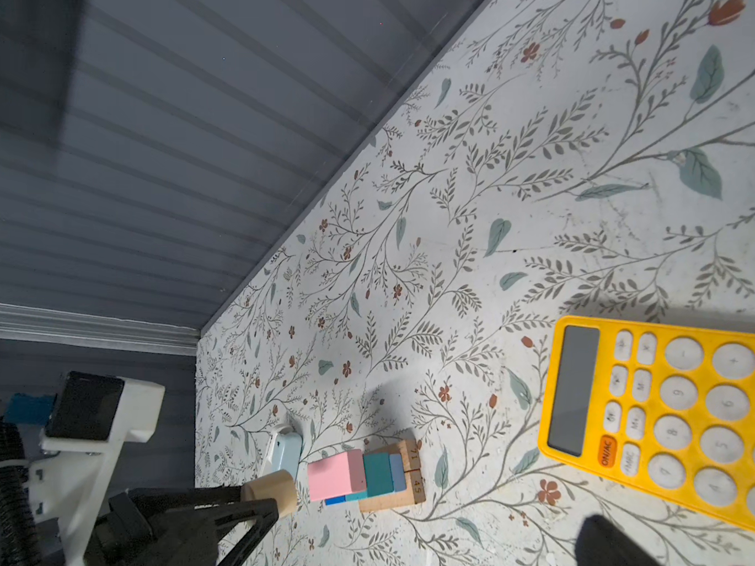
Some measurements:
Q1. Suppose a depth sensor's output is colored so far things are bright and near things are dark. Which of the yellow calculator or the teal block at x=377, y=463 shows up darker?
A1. the yellow calculator

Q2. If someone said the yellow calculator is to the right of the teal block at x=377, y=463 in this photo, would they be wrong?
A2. no

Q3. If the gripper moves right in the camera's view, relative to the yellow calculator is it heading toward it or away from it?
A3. toward it

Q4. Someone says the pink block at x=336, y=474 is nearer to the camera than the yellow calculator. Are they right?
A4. no

